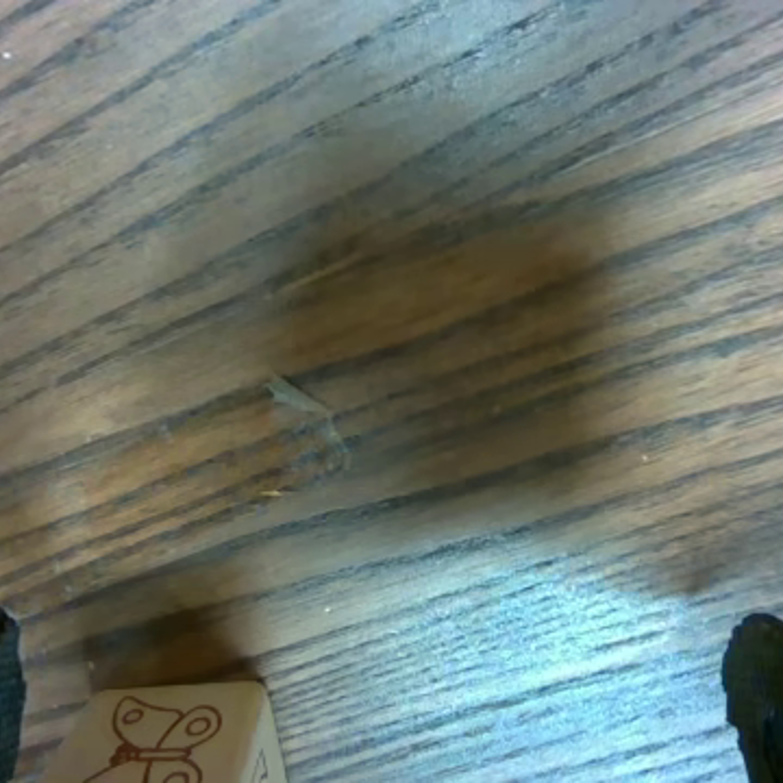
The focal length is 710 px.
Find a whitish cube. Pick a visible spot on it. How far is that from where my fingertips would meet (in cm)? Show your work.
Where the fingertips would meet: pixel (388, 648), depth ~ 9.5 cm
Whitish cube: pixel (170, 738), depth ~ 10.5 cm
Ahead = object depth - fingertip depth = 10.5 - 9.5 = 1.0 cm
Right of the fingertips ~ -3.2 cm
Down from the fingertips ~ 1.7 cm
Distance = sqrt(ahead**2 + right**2 + down**2) = sqrt(1.0**2 + (-3.2)**2 + 1.7**2) = 3.8 cm
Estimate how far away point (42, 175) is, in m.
0.094
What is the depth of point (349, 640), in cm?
11.2
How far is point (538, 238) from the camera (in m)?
0.094
